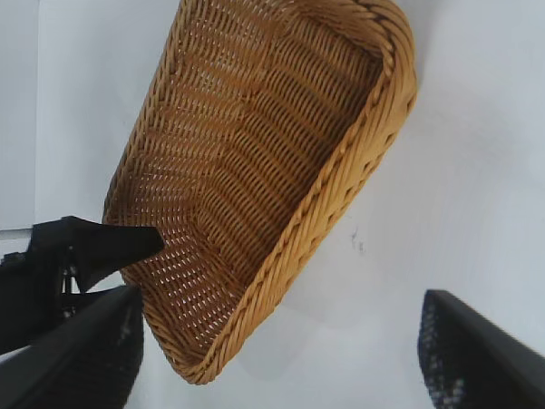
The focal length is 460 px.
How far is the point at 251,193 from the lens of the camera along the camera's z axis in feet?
1.25

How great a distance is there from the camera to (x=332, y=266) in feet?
1.11

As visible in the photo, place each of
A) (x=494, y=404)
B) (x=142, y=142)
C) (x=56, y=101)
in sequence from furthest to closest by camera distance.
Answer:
(x=56, y=101), (x=142, y=142), (x=494, y=404)

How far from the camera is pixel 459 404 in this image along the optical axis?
97 mm

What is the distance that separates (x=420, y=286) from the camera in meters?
0.29

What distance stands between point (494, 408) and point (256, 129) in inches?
12.37

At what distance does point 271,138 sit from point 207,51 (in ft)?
0.27

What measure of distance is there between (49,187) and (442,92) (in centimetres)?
54.4

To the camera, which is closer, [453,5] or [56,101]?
[453,5]

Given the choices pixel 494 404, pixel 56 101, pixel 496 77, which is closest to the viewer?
pixel 494 404

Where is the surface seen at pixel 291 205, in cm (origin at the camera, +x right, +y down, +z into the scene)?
(1.6, 0.1, 35.5)

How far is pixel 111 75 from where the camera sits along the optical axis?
527mm

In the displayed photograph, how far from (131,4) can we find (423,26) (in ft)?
1.12

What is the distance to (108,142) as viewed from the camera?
1.757ft

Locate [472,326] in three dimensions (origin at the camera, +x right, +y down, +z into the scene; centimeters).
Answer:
(4.2, 2.6, 9.5)

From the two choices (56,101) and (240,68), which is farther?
(56,101)

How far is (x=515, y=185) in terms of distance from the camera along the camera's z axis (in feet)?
0.84

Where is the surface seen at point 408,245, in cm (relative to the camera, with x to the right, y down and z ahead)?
(9.0, 2.7, 29.8)

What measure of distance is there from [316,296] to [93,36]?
1.375 feet

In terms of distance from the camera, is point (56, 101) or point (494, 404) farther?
point (56, 101)

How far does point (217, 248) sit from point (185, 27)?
0.19m

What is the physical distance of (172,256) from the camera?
392mm

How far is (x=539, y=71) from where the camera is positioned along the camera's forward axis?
25.2cm
